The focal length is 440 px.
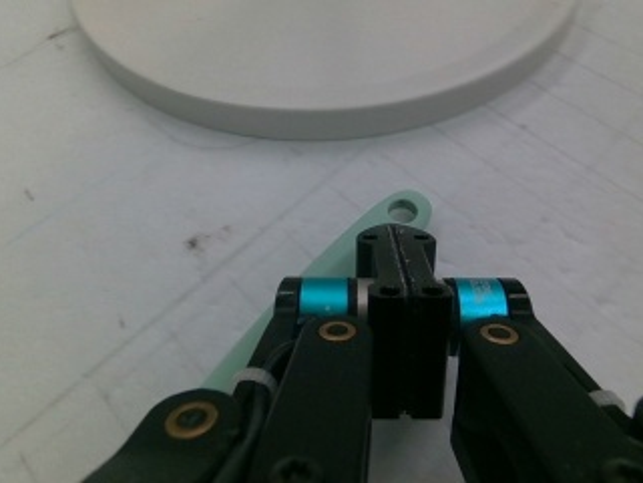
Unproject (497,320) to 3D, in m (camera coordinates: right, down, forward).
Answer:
(0.029, 0.013, 0.070)

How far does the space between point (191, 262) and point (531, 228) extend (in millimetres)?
94

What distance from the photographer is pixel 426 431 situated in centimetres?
9.3

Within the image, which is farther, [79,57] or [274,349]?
[79,57]

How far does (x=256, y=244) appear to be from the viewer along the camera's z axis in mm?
122

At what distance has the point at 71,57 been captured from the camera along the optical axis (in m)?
0.17

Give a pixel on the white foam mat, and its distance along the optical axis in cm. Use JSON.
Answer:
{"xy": [75, 250], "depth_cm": 12.6}

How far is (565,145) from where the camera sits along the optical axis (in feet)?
0.43

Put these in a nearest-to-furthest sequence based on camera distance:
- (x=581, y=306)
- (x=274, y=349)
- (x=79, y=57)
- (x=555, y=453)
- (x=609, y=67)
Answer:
(x=555, y=453) → (x=274, y=349) → (x=581, y=306) → (x=609, y=67) → (x=79, y=57)

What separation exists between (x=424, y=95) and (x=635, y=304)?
0.08 meters

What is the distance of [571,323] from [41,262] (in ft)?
0.46

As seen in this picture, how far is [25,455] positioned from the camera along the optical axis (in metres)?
0.10

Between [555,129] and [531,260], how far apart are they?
0.05 metres

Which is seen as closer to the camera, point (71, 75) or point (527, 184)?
point (527, 184)

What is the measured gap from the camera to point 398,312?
7.3 cm

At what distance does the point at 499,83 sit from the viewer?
0.457 feet

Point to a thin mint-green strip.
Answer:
[366,222]

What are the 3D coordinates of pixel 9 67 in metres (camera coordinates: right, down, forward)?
(-0.116, -0.065, 0.169)

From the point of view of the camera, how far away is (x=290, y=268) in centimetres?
11.7
